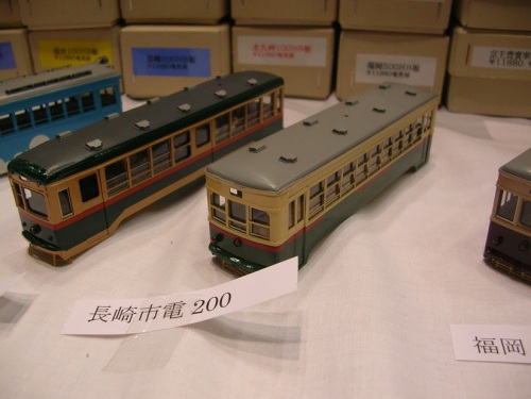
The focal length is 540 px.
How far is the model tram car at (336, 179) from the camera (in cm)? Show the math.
Edge pixels: (210, 234), (433, 132)
Actual size ≈ 9.8 cm
Apparent size = √((433 - 210)² + (234 - 132)²) = 245 px
Depth = focal length · actual size / apparent size = 540 · 9.8 / 245 = 21.6 cm
